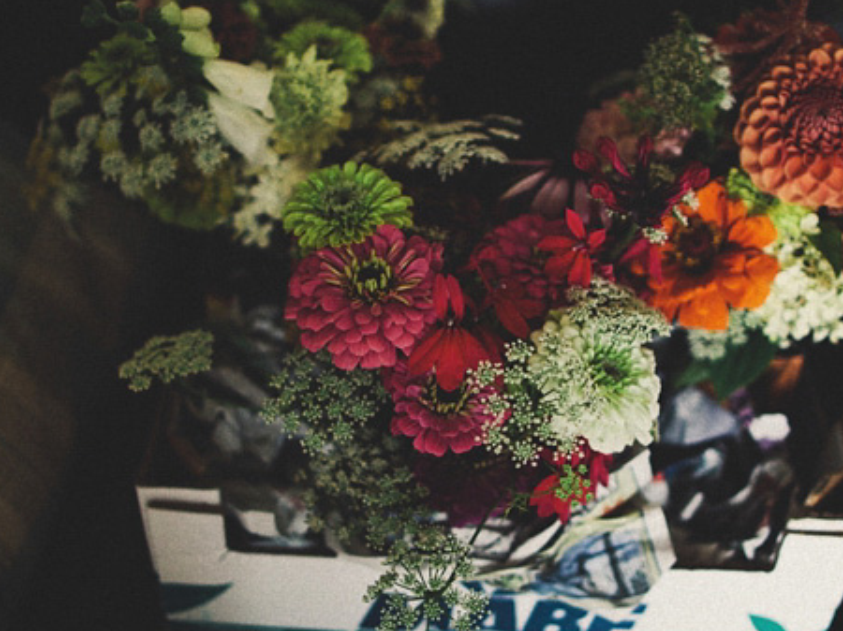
**Question:** Has the pink zinnia at 366,298 got more than 27 inches of space between it and the camera?
(a) No
(b) Yes
**Answer:** (a)

**Question:** Has the small white flower at 598,369 got more than 40 inches of space between it and the camera?
(a) Yes
(b) No
**Answer:** (b)

**Question:** Has the cardboard box at 549,605 got more than 10 inches of space between it and the camera?
(a) Yes
(b) No
**Answer:** (a)

**Question:** Has the floral arrangement at 514,251 got more than 13 inches of space between it and the camera?
(a) Yes
(b) No
**Answer:** (a)

**Question:** Has the green foliage at 428,592 got more than 10 inches of space between it and the camera?
(a) Yes
(b) No
**Answer:** (a)

